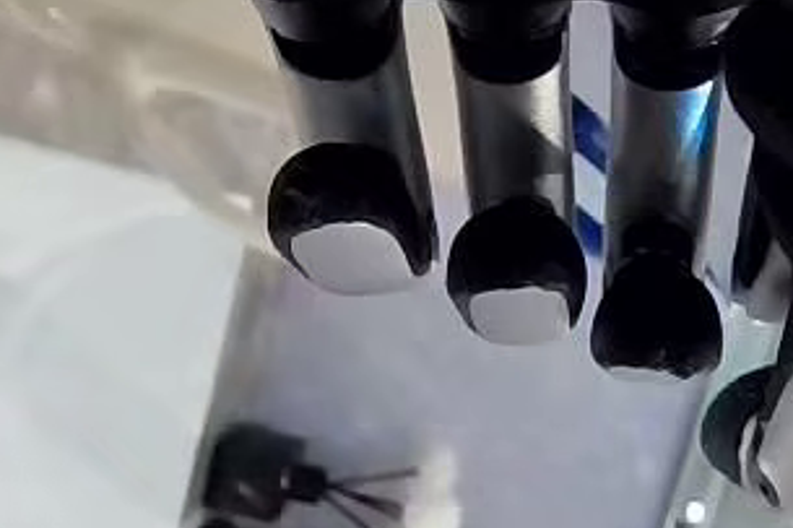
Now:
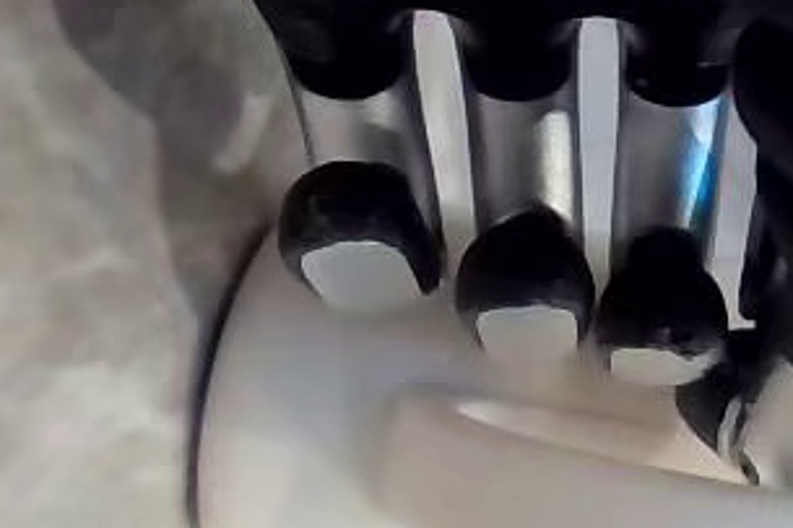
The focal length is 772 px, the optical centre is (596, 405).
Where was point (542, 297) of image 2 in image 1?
moved
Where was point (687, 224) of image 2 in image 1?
on the gripper
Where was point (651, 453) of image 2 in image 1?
hidden
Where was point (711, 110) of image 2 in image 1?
on the gripper
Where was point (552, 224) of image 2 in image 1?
on the gripper
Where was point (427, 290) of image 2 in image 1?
on the gripper
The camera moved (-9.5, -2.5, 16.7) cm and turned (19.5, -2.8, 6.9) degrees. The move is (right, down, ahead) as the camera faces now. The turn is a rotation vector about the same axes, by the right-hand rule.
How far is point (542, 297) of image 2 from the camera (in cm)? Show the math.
In image 1: it moved, so can't triangulate
Estimated depth ≈ 9.8 cm
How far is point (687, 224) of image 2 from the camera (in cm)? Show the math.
In image 1: it moves with the camera, so can't triangulate
Estimated depth ≈ 10.6 cm
